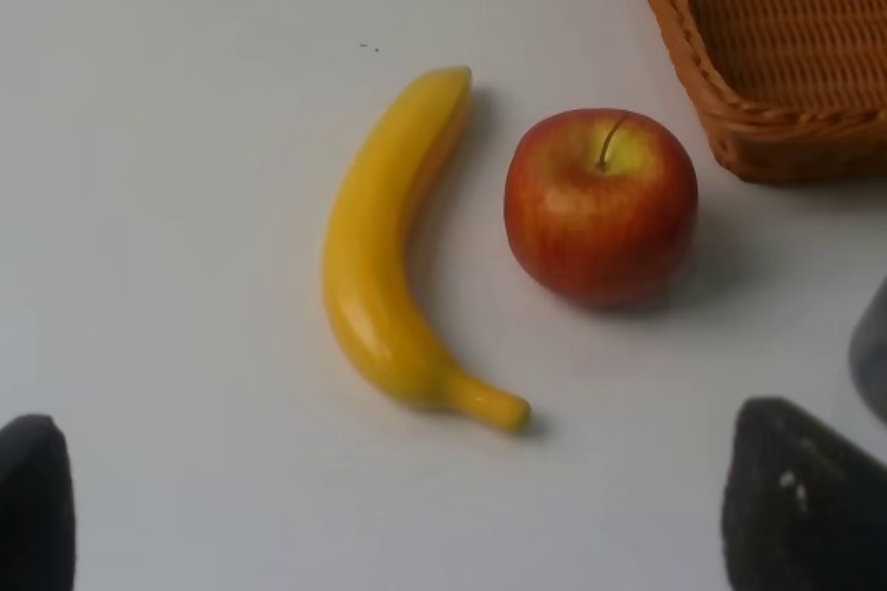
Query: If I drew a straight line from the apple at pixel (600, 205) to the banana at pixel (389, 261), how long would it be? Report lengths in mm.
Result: 91 mm.
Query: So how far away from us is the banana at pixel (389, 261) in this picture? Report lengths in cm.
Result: 42.4 cm.
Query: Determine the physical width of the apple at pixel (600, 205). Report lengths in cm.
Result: 7.6 cm.
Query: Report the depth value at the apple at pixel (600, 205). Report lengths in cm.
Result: 39.0 cm.
